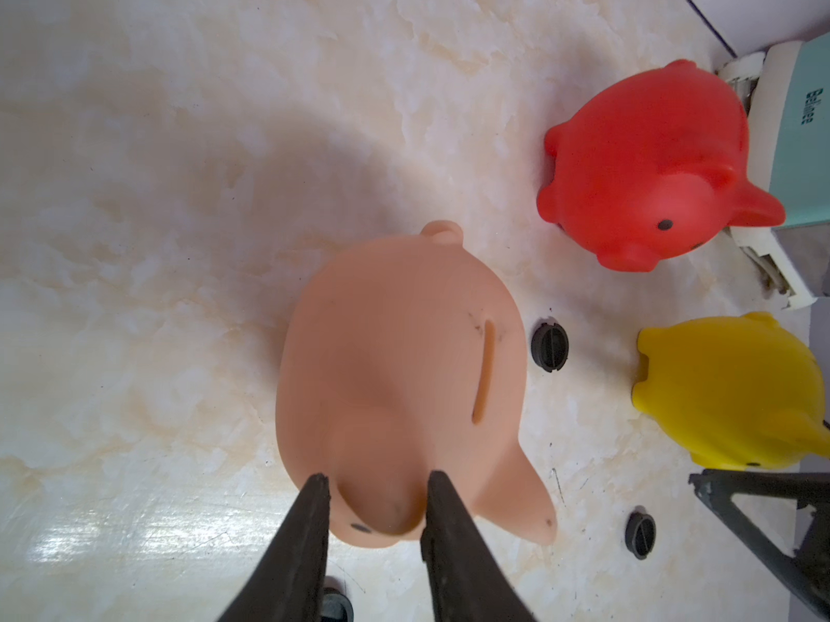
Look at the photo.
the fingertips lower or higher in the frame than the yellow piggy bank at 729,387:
lower
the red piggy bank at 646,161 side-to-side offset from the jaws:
right 15.4 cm
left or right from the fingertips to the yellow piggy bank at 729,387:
right
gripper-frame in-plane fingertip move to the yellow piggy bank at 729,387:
right 26.4 cm, down 8.5 cm
